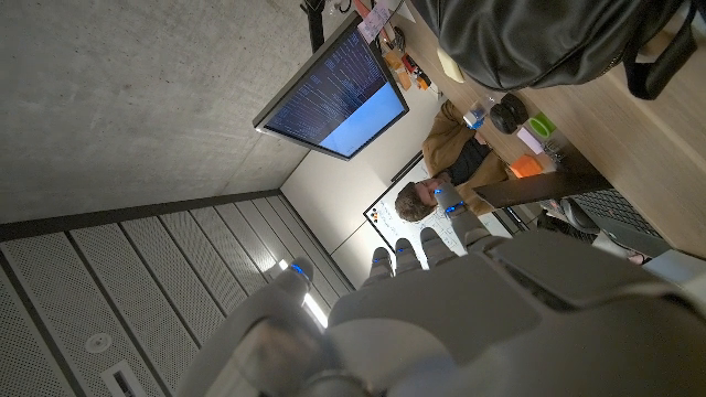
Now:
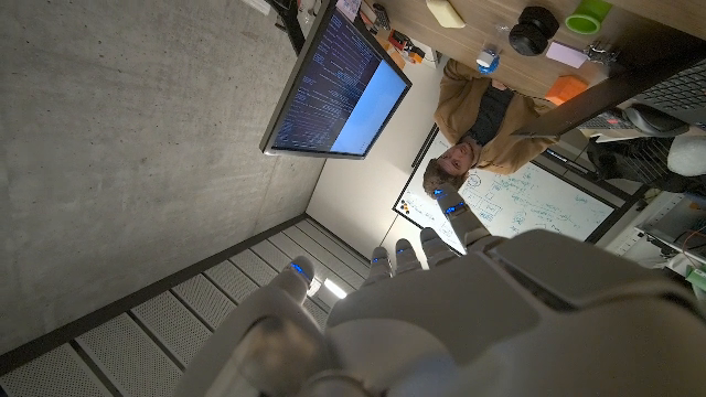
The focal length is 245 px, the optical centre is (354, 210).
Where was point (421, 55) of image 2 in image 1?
[427, 83]
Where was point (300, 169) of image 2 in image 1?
[286, 146]
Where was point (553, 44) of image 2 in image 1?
[522, 129]
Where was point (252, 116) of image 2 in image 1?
[252, 80]
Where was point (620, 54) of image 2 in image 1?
[564, 158]
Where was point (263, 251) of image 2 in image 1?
[226, 214]
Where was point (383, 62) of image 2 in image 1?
[387, 84]
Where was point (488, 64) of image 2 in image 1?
[471, 123]
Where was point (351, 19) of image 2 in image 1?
[368, 41]
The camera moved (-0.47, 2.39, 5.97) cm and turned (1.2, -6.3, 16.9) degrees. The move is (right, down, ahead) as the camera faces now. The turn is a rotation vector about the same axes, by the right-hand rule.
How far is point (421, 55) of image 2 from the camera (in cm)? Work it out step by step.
In image 1: (427, 83)
Lens distortion: small, but non-square pixels can throw off triangulation
Estimated depth ≈ 171.9 cm
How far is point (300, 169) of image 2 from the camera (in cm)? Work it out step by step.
In image 1: (286, 146)
Lens distortion: small
With the camera's turn undone = (286, 146) rotated by (-1.2, 6.3, -16.9) degrees = (300, 171)
Shift in y = 171 - 169 = 2 px, too small to triangulate
Estimated depth ≈ 222.5 cm
